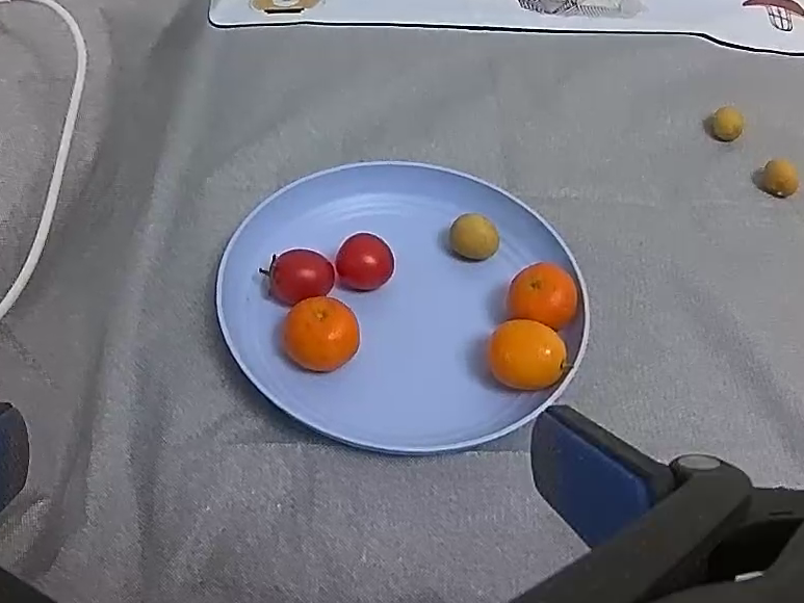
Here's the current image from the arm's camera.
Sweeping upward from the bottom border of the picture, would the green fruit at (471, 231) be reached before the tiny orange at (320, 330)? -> no
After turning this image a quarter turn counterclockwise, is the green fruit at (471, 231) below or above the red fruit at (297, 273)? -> above
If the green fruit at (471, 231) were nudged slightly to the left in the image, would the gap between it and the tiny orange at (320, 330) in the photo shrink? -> yes
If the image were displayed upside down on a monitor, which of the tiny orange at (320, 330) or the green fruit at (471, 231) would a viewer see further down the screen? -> the green fruit
